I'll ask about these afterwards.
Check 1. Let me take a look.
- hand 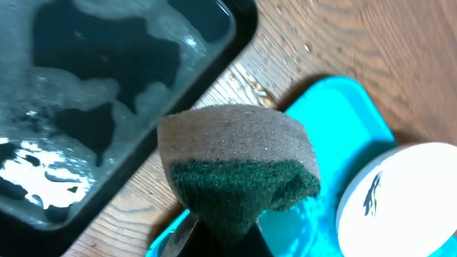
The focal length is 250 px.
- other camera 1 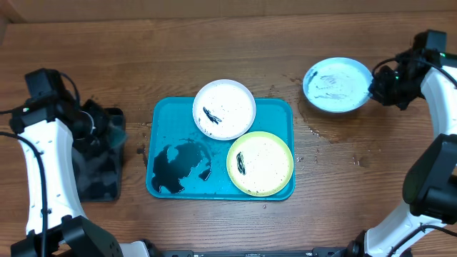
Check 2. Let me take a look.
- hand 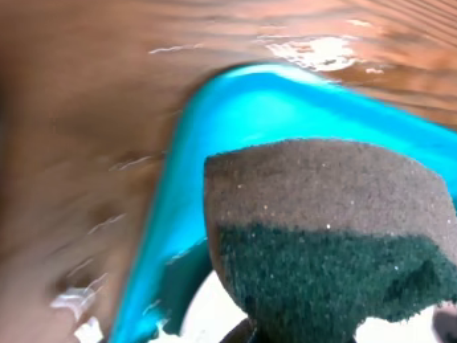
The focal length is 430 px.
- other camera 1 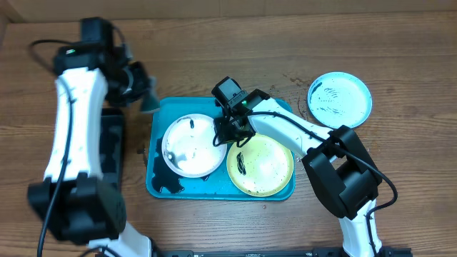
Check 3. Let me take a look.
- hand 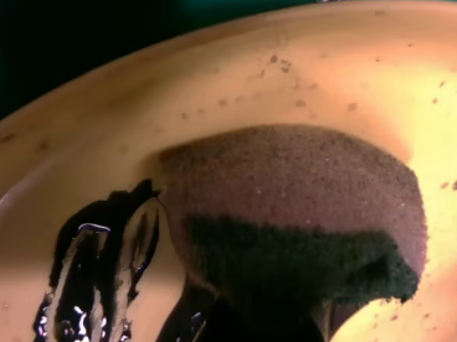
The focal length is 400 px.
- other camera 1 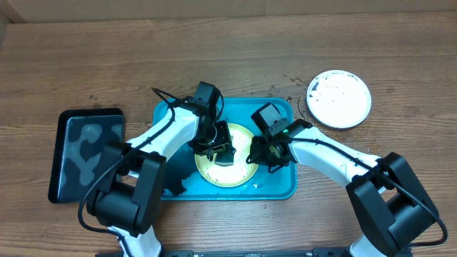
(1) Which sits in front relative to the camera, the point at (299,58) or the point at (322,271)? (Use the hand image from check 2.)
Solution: the point at (322,271)
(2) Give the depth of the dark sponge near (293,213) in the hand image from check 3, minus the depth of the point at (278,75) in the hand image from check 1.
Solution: -0.175m
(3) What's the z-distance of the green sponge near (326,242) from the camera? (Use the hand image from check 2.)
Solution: approx. 0.070m
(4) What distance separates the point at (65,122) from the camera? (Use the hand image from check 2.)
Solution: approx. 0.249m
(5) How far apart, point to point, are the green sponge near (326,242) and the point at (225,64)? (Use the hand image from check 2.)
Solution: approx. 0.197m
